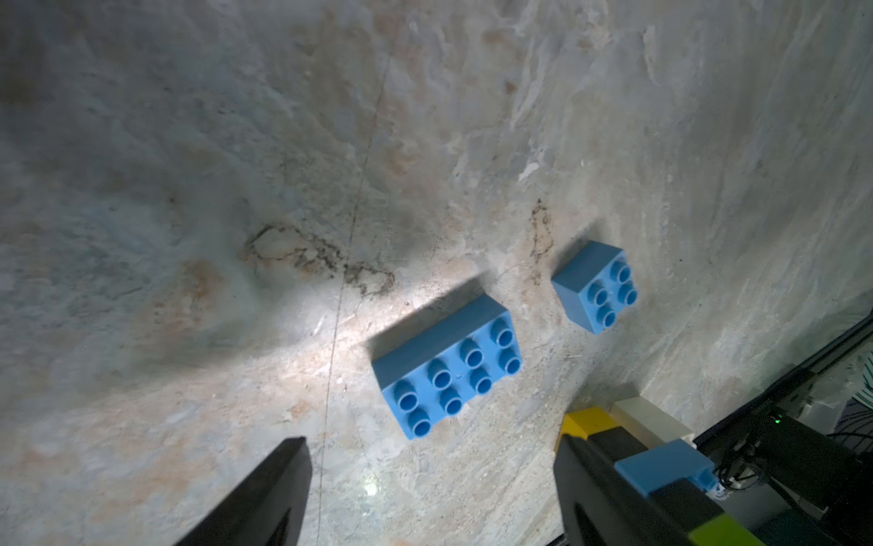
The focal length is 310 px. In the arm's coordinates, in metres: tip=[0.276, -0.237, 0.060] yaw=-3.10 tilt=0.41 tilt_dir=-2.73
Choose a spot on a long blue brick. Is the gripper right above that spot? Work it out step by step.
Long blue brick: pixel (448, 366)
Where the gripper would land: (400, 384)
Offset right in the image ≈ 0.021 m
Offset up in the image ≈ 0.002 m
Image right, in the arm's axes = (cos(yaw), sin(yaw)) = (cos(-3.10), sin(-3.10)) = (-0.999, -0.042)
Image up, in the arm's axes = (-sin(yaw), cos(yaw)) = (0.042, -0.999)
Move = offset right · image right + offset up · image up = 0.021 · (-0.999, -0.042) + 0.002 · (0.042, -0.999) = (-0.021, -0.003) m
Target = tip + move = (0.276, -0.237) + (-0.021, -0.003) = (0.255, -0.240) m
Distance to move = √((-0.021)² + (-0.003)²) = 0.021 m
Lined up (within 0.02 m)? 0.021 ≥ 0.02, so no
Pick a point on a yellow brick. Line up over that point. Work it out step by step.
Yellow brick: pixel (586, 421)
Where the gripper would land: (400, 384)
Offset right in the image ≈ 0.128 m
Offset up in the image ≈ -0.071 m
Image right, in the arm's axes = (cos(yaw), sin(yaw)) = (cos(-3.10), sin(-3.10)) = (-0.999, -0.042)
Image up, in the arm's axes = (-sin(yaw), cos(yaw)) = (0.042, -0.999)
Move = offset right · image right + offset up · image up = 0.128 · (-0.999, -0.042) + (-0.071) · (0.042, -0.999) = (-0.131, 0.066) m
Target = tip + move = (0.276, -0.237) + (-0.131, 0.066) = (0.145, -0.171) m
Distance to move = √((-0.131)² + 0.066²) = 0.147 m
Lined up already (within 0.02 m)? 0.147 ≥ 0.02, so no
